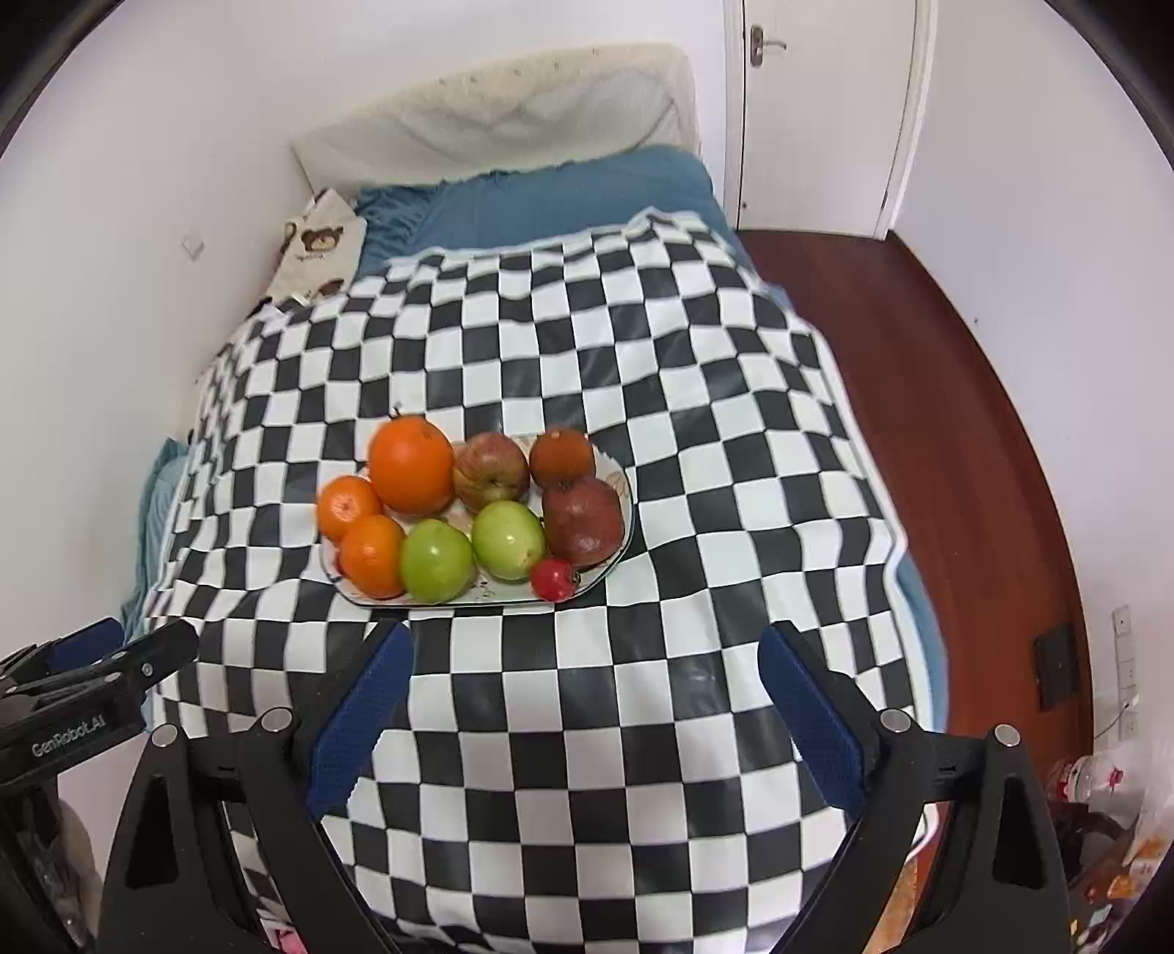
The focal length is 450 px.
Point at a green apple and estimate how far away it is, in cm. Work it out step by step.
Position in the image: (507, 531)
Edge pixels: (477, 516), (537, 562)
Size in the image = sqrt((537 - 477)^2 + (562 - 516)^2) = 76 px
Physical size ≈ 5.6 cm
Distance = focal length * physical size / size in the image = 450 * 5.6 / 76 = 33.2 cm
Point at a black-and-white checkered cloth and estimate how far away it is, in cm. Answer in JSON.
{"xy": [588, 773], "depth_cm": 27.1}
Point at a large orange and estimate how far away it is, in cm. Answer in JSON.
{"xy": [409, 455], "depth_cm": 34.6}
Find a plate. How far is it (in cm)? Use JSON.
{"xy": [486, 591], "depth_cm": 33.8}
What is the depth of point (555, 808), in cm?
26.3
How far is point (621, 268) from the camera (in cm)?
44.6
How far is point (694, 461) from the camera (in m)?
0.373
